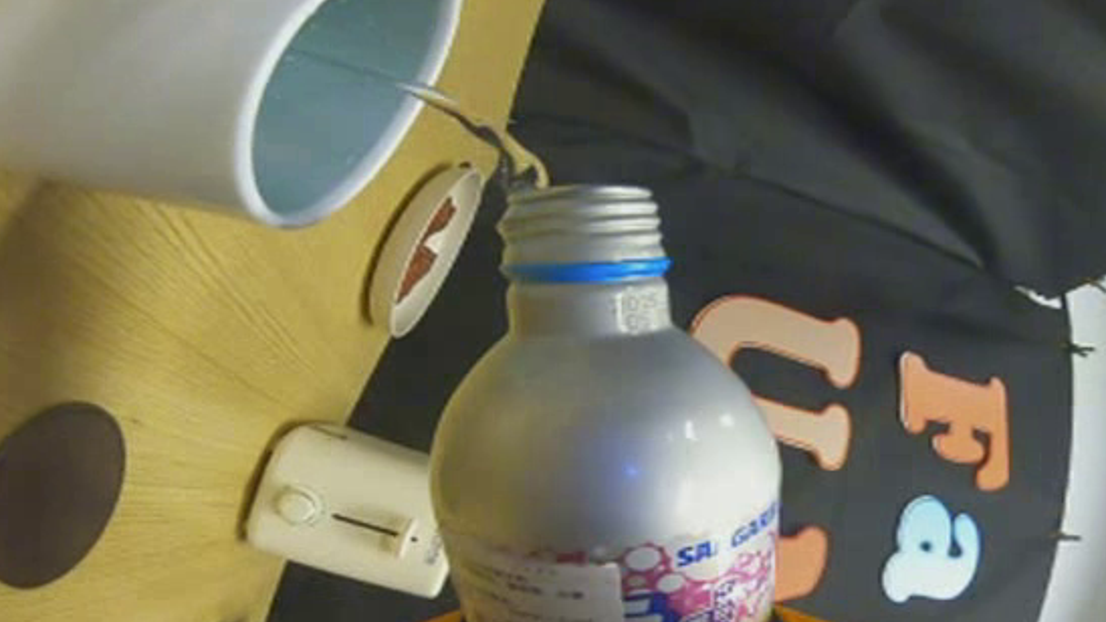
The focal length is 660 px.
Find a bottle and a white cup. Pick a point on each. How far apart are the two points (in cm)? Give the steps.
Bottle: at (602, 465), depth ≈ 9.8 cm
White cup: at (180, 61), depth ≈ 8.8 cm
Offset across the image ≈ 11.3 cm
Depth offset = 9.8 - 8.8 = 1.0 cm
Straight-line distance = sqrt(offset across the image^2 + depth offset^2) = sqrt(11.3^2 + 1.0^2) = 11.3 cm
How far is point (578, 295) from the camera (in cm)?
10.5
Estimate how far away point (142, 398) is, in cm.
24.4
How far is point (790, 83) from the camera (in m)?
0.840
